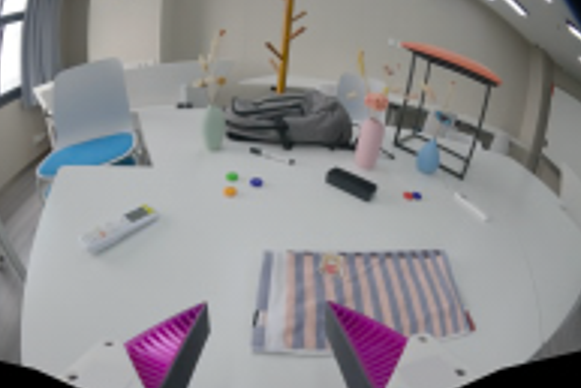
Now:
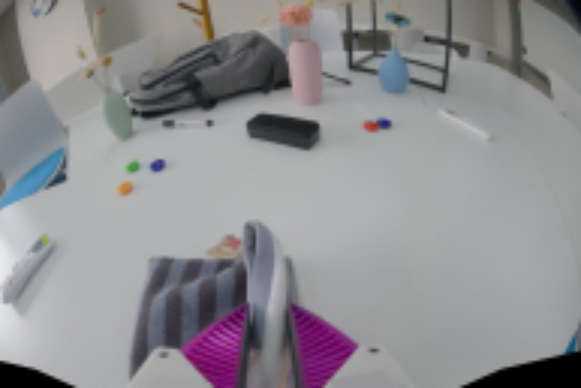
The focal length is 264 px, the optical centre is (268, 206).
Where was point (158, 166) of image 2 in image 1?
[257, 183]
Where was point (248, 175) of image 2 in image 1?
[328, 209]
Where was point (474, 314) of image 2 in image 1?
[460, 314]
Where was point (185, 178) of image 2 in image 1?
[281, 199]
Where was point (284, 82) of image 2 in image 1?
[346, 144]
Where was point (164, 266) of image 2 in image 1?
[291, 249]
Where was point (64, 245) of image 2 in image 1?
[168, 220]
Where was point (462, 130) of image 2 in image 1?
[468, 211]
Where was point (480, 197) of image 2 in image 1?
[471, 255]
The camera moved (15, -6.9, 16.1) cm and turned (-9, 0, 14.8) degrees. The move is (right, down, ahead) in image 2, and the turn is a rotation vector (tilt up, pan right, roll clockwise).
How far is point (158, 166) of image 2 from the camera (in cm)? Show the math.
Match in image 1: (257, 183)
Lens distortion: too large to triangulate
Estimated depth ≈ 44.8 cm
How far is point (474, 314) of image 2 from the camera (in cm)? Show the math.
Match in image 1: (460, 314)
Lens distortion: too large to triangulate
Estimated depth ≈ 18.8 cm
